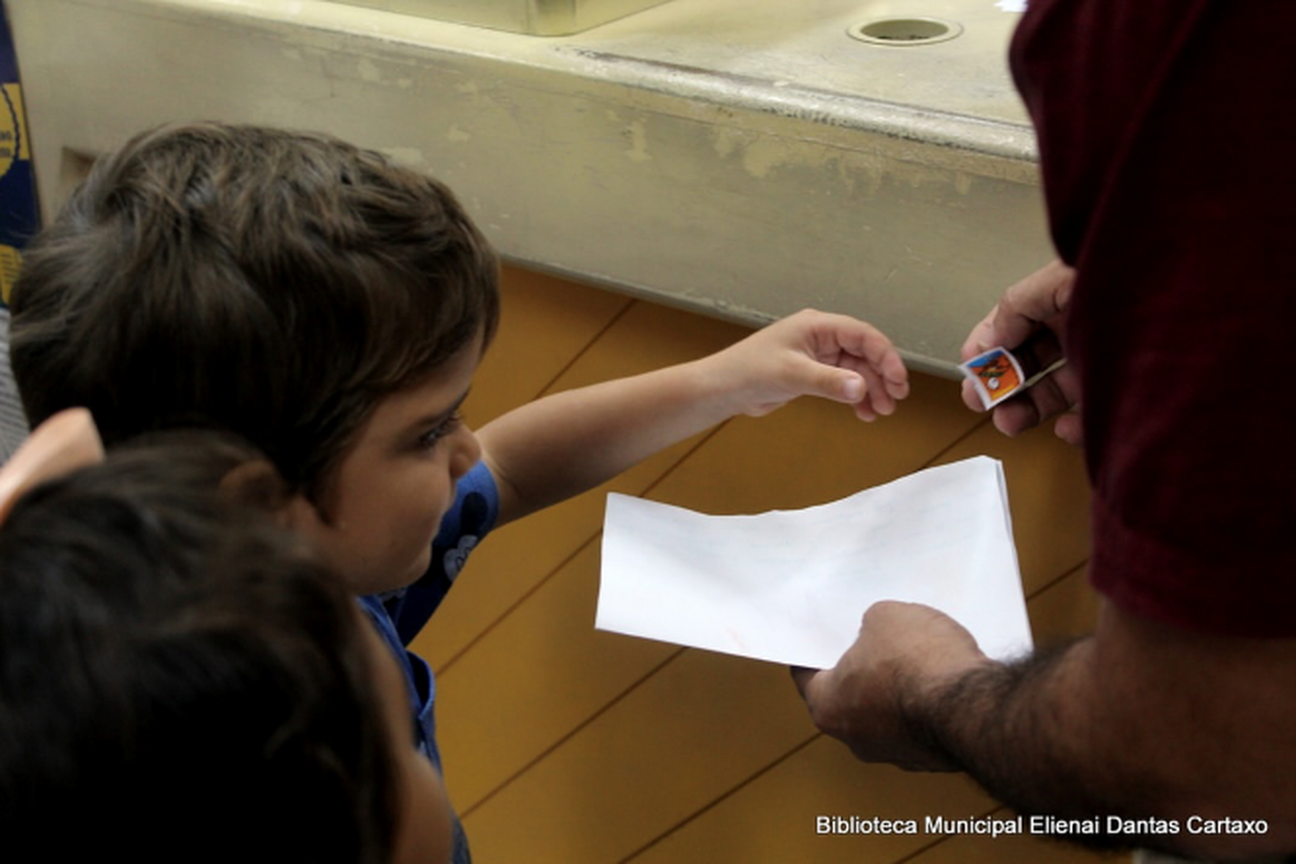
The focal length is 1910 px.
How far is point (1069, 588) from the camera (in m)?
1.07
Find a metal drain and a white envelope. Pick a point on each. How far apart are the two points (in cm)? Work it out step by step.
Metal drain: at (905, 32), depth ~ 115.6 cm
White envelope: at (818, 567), depth ~ 105.2 cm
Difference across the image ~ 32.3 cm
Depth difference = 115.6 - 105.2 = 10.4 cm
Distance = sqrt(difference across the image**2 + depth difference**2) = sqrt(32.3**2 + 10.4**2) = 33.9 cm
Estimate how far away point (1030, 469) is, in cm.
104.8
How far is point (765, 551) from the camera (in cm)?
106.5
